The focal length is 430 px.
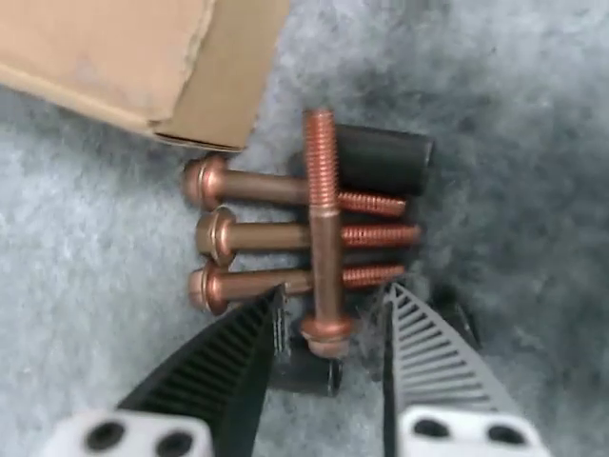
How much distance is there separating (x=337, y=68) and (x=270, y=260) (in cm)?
7.0

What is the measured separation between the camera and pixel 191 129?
12.0 centimetres

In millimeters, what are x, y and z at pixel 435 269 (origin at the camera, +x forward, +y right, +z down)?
(137, 42, 13)

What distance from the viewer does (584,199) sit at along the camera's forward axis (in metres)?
0.122

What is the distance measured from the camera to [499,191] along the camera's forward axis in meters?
0.130

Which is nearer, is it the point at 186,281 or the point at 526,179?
the point at 526,179

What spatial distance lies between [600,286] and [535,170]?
3.7 cm

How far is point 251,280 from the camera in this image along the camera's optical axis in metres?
0.150

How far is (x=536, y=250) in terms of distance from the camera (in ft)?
0.418

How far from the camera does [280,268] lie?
0.509 ft

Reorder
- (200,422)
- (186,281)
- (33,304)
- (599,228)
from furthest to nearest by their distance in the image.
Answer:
(33,304)
(186,281)
(599,228)
(200,422)

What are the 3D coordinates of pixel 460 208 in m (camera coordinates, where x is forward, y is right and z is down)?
(0.134, 0.049, -0.006)

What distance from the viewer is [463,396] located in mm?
81

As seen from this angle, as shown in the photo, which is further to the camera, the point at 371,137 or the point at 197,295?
the point at 197,295

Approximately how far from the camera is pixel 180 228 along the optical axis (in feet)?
0.554

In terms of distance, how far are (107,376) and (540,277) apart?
0.567 ft
